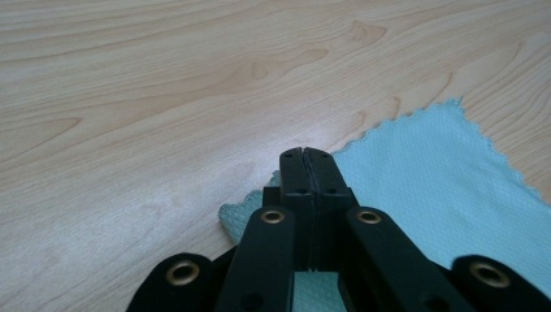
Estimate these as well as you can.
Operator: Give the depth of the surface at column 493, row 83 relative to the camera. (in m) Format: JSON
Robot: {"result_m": 0.227}
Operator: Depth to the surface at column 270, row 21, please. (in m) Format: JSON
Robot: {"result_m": 0.212}
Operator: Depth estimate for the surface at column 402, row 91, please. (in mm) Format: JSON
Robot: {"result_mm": 201}
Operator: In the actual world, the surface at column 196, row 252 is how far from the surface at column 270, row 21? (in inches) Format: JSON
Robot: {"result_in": 6.8}
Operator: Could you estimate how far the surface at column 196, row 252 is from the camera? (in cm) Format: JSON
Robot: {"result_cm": 12.5}
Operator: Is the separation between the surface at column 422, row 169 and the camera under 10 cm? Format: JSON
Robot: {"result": false}
